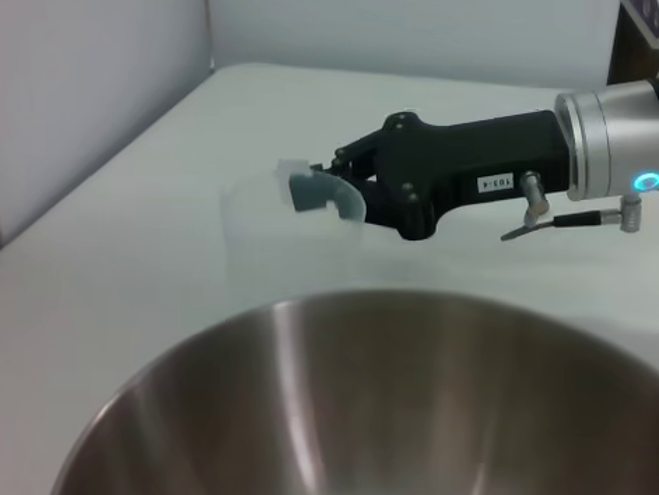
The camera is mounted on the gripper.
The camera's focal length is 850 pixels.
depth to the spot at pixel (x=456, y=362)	35.2 cm
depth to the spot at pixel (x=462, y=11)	76.8 cm
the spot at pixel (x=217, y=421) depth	33.0 cm
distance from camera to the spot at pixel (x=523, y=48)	77.0 cm
